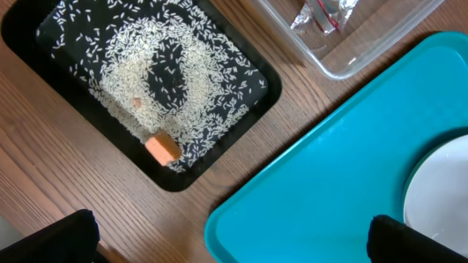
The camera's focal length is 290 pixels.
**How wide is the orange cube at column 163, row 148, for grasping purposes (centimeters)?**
3.6

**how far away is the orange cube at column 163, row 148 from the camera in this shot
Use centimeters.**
32.3

